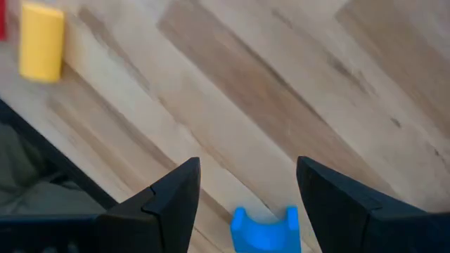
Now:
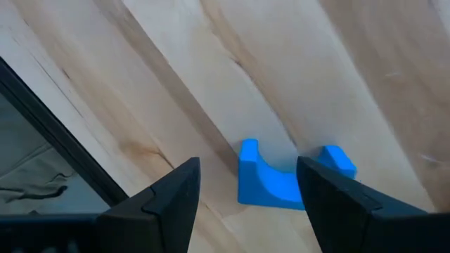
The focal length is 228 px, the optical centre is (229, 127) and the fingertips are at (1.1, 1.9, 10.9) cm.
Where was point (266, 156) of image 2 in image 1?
[253, 216]
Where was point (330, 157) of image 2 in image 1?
[288, 216]
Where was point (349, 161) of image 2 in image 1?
[297, 221]
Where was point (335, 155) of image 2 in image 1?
[291, 215]
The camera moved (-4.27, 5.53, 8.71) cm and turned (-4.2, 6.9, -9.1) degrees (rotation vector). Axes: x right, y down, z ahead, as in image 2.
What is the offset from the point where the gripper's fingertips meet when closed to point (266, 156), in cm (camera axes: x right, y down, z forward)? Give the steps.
In image 1: (253, 216)
Lens distortion: small
Corrected for the turn = (253, 216) rotated by (4.2, -6.9, 9.1) degrees = (213, 198)
Parallax in x = 213 - 266 = -53 px
Pixels from centre = 213 - 229 = -16 px
Depth = (focal length * move right - pixels from centre * move ahead) / parallax = (228 * (-4.27) - (-16) * 8.71) / (-53) = (-973.56 - (-139.36)) / (-53) = -834.2 / (-53) = 15.7 cm
Right of the camera = (x - centre x) * depth / focal length = (266 - 229) * 15.7 / 228 = 2.5 cm
Down from the camera = (y - centre y) * depth / focal length = (156 - 127) * 15.7 / 228 = 2.0 cm
Offset = (right, down, depth) - fingertips = (2.5, 2.0, 15.7) - (1.1, 1.9, 10.9) = (1.4, 0.1, 4.8) cm
Between the fingers? no
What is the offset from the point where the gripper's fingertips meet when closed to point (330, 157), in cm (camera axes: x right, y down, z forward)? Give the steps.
In image 1: (288, 216)
Lens distortion: small
Corrected for the turn = (288, 216) rotated by (4.2, -6.9, 9.1) degrees = (246, 201)
Parallax in x = 246 - 330 = -84 px
Pixels from centre = 246 - 229 = 17 px
Depth = (focal length * move right - pixels from centre * move ahead) / parallax = (228 * (-4.27) - 17 * 8.71) / (-84) = (-973.56 - 148.07) / (-84) = -1121.63 / (-84) = 13.4 cm
Right of the camera = (x - centre x) * depth / focal length = (330 - 229) * 13.4 / 228 = 5.9 cm
Down from the camera = (y - centre y) * depth / focal length = (157 - 127) * 13.4 / 228 = 1.8 cm
Offset = (right, down, depth) - fingertips = (5.9, 1.8, 13.4) - (1.1, 1.9, 10.9) = (4.8, -0.1, 2.5) cm
Between the fingers? no
